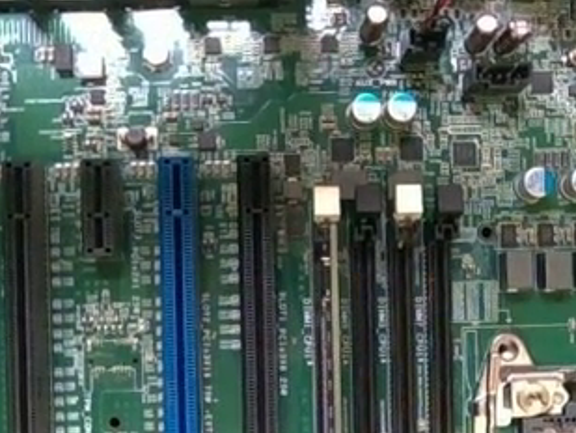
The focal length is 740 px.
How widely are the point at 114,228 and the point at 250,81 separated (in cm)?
5.5

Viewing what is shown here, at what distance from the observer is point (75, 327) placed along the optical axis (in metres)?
0.198

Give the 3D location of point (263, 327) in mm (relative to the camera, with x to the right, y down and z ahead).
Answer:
(-6, 30, 193)

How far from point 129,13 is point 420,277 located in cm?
10.7

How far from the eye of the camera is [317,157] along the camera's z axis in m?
0.205

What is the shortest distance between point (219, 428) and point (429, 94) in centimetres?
10.8

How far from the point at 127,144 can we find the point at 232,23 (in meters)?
0.044

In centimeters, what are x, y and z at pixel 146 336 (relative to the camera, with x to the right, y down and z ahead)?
(-3.9, 3.3, 19.8)

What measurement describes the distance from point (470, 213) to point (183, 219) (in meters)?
0.078

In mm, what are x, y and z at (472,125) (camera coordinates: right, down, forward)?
(51, -24, 207)

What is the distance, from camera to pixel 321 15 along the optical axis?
210 millimetres

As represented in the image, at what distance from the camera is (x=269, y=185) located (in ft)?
0.643

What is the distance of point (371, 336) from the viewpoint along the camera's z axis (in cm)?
19.8

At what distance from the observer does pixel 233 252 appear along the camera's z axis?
202 millimetres

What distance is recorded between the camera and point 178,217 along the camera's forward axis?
7.57 inches

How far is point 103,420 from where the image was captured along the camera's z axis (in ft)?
0.638

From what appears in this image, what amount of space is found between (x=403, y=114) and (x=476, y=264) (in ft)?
0.148

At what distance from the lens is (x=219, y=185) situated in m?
0.204
